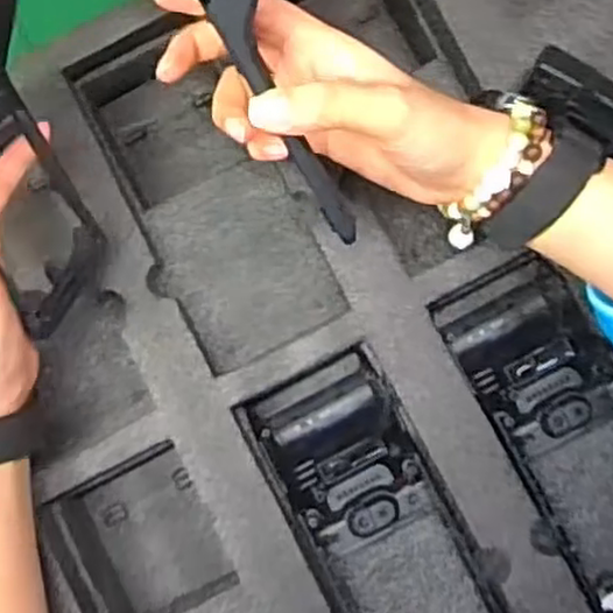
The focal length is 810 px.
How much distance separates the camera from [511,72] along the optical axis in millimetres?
433

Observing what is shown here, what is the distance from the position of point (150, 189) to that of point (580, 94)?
25.2 cm

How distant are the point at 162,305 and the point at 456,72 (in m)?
0.209

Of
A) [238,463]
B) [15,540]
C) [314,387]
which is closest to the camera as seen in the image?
[15,540]

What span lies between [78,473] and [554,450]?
25.1 cm

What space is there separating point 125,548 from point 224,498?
4.14 inches

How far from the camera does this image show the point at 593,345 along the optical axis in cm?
45.1

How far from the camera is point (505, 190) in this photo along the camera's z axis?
37.1 cm

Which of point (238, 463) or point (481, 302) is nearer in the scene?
point (238, 463)

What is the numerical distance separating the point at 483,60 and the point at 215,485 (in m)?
0.266

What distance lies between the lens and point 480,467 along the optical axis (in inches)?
16.59

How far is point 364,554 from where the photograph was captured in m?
0.442

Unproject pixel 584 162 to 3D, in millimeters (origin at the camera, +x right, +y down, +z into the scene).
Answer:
(123, -64, 368)

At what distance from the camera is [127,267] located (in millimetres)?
429

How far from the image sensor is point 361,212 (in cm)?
43.9

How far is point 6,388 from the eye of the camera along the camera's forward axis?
35.4 centimetres

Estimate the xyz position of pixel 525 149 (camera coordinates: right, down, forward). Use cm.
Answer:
(9.6, -6.9, 36.4)

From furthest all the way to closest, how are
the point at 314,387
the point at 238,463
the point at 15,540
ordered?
1. the point at 314,387
2. the point at 238,463
3. the point at 15,540

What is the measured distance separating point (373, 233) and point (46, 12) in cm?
30.9

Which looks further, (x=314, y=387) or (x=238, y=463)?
(x=314, y=387)

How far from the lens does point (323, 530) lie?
1.450 feet

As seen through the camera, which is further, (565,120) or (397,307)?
(397,307)

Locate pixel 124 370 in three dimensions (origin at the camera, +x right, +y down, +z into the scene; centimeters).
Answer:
(-10.2, 3.5, 44.9)
